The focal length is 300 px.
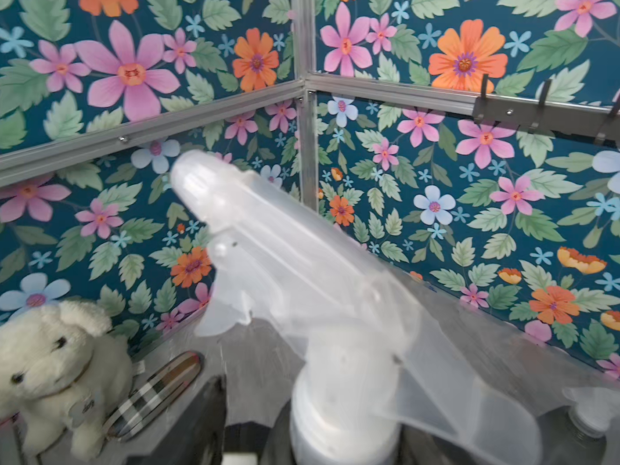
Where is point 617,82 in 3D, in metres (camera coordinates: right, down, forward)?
(0.389, -0.178, 0.385)

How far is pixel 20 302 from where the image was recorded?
44.1 cm

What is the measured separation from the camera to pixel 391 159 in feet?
2.174

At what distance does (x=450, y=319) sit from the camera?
64.9cm

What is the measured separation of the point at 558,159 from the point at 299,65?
1.736 ft

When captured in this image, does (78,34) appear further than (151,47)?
No

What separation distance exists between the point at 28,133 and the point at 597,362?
3.208 ft

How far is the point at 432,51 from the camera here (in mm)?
510

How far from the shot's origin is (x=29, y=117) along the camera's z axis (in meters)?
0.371

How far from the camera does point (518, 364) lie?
0.570 metres

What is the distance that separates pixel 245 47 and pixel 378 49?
26.0 centimetres

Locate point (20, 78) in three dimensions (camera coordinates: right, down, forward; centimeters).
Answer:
(-36.8, -18.2, 35.3)

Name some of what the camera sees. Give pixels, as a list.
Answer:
- whitish-clear nozzle (342, 313)

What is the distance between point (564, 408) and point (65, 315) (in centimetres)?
65.8

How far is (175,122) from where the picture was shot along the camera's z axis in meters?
0.506

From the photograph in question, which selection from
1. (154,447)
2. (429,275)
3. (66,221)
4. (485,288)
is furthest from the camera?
(429,275)

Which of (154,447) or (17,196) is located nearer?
(154,447)

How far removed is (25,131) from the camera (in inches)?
14.67
